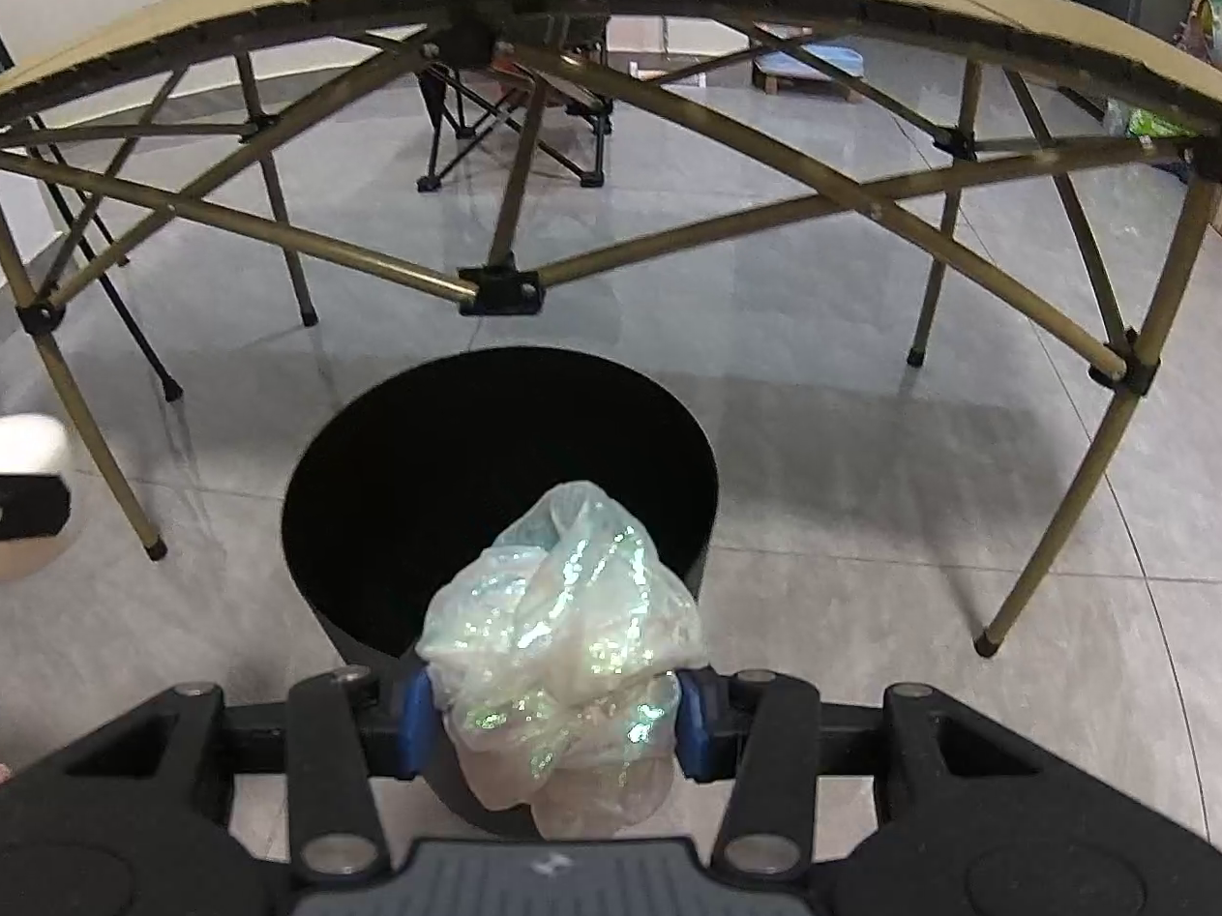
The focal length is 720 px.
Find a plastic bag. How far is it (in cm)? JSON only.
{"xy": [554, 646], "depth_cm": 10.8}
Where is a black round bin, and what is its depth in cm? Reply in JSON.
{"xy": [442, 454], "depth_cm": 46.2}
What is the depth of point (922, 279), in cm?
100.2
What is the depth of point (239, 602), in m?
0.645
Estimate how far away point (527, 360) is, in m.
0.430
